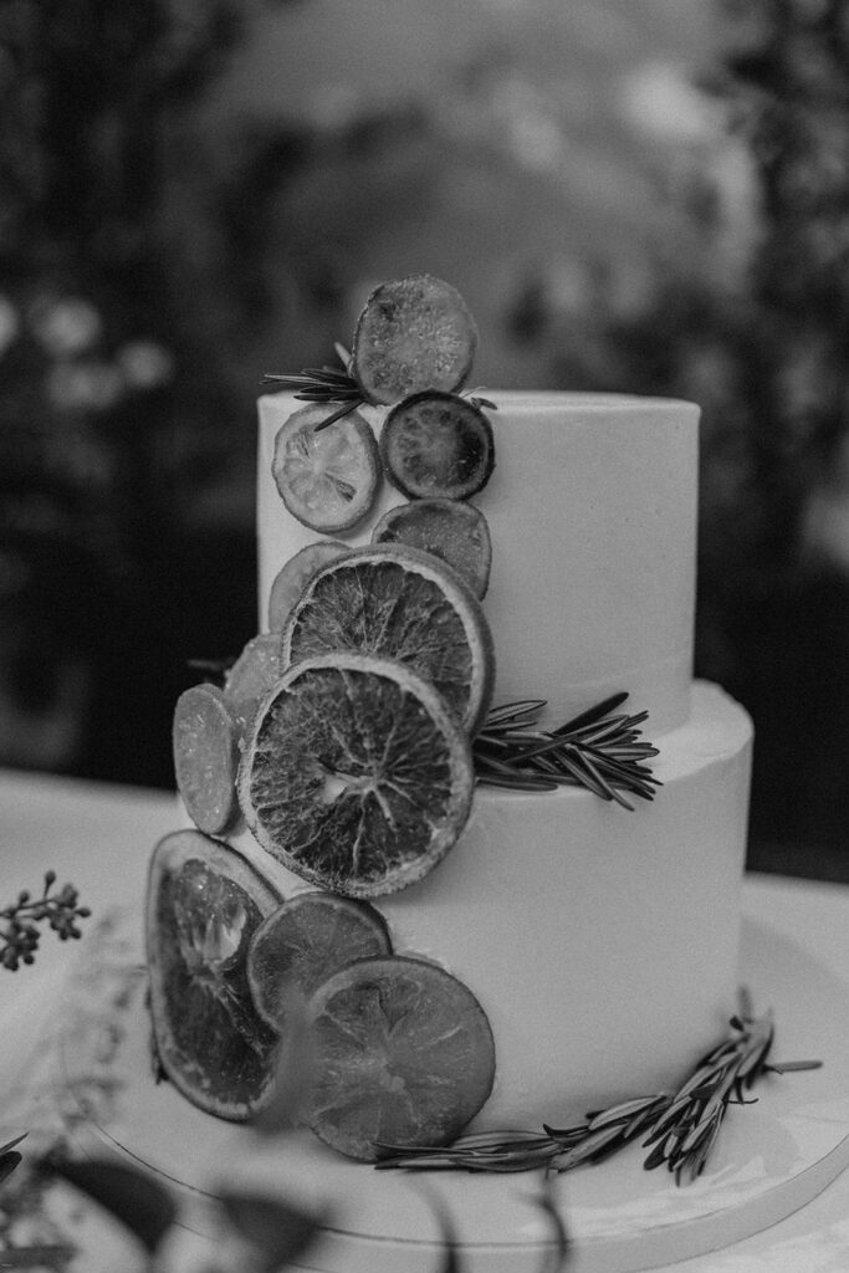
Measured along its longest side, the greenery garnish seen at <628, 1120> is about 0.150 m.
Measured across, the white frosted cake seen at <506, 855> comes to 0.191 m.
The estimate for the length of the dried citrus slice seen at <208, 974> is 0.098 m.
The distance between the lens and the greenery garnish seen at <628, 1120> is 0.558 m.
